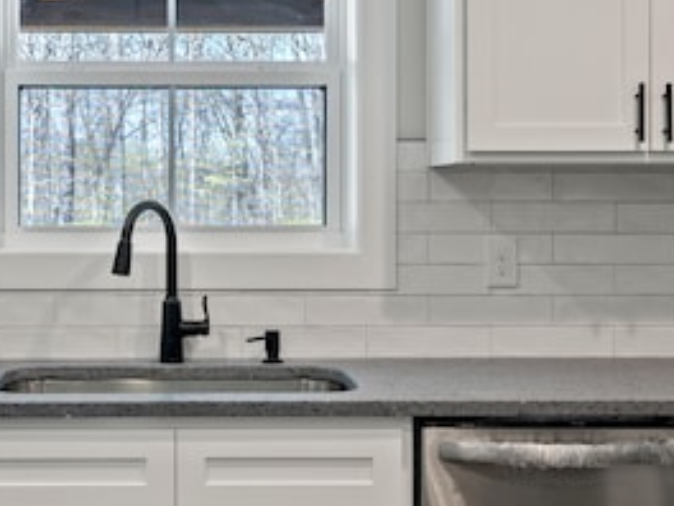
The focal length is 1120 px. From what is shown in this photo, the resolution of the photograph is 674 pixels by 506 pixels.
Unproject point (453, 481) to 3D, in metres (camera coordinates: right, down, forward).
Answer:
(0.23, 0.47, 2.36)

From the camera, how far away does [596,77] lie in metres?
2.71

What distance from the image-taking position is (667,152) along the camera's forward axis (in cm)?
274

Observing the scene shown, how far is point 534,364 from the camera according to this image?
2933 mm

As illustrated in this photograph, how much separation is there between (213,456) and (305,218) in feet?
3.07

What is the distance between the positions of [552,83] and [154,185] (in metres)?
1.07

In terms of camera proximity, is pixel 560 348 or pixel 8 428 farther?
pixel 560 348

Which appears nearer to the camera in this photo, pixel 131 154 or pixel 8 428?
pixel 8 428

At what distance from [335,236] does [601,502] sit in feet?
3.40

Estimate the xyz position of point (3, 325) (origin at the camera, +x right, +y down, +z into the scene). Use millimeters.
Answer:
(-874, 192, 2853)

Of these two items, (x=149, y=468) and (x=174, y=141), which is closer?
(x=149, y=468)

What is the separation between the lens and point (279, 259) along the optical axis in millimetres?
2946

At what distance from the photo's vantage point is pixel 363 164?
9.76 ft

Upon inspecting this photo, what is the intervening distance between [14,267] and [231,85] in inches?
30.1

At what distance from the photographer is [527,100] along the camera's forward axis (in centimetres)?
270

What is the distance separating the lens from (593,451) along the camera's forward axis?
93.2 inches

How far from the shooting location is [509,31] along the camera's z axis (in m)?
2.69

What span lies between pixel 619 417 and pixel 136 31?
5.20 ft

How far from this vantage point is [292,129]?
3.08 m

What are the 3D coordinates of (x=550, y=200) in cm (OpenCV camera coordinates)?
(55, -14, 304)

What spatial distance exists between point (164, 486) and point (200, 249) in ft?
2.63
